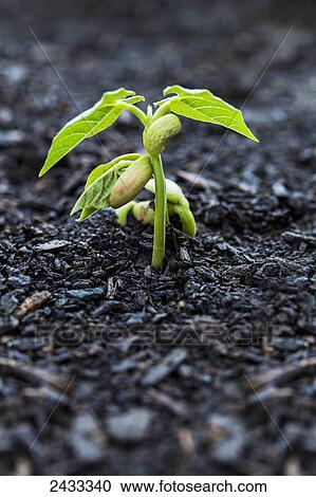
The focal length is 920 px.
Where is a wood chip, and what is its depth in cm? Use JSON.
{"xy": [33, 302], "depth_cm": 26.9}
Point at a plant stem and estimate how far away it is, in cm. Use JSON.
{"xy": [159, 214], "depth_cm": 26.9}
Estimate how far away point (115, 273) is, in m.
0.28
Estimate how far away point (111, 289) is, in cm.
27.7
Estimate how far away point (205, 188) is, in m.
0.35
